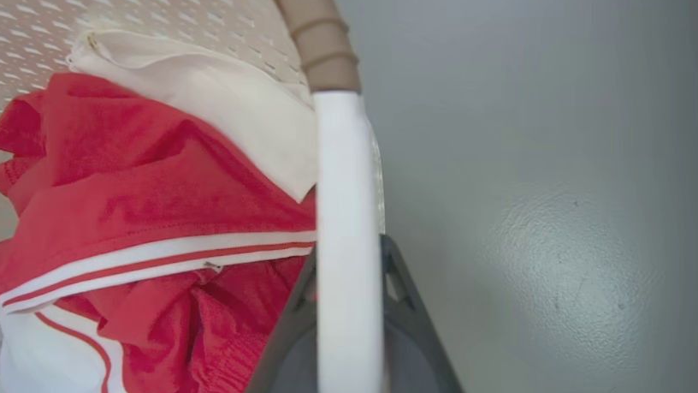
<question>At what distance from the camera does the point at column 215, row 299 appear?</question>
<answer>The camera sees the point at column 215, row 299 at a depth of 0.178 m.</answer>
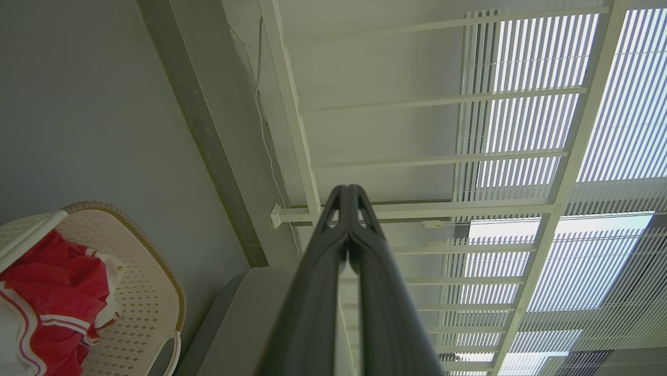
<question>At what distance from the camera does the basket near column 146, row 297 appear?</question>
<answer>The camera sees the basket near column 146, row 297 at a depth of 0.458 m.</answer>
